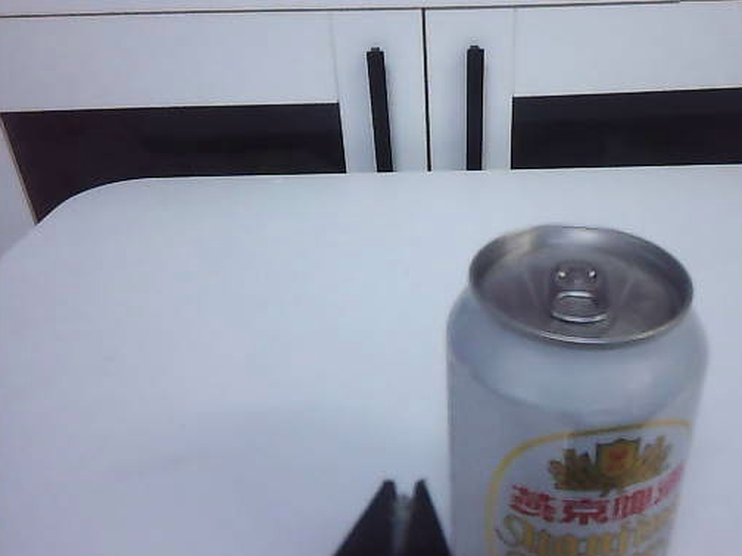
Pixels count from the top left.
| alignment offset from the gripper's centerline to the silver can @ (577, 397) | right 3.4 cm; down 2.8 cm |
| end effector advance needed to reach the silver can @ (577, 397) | 5.2 cm |
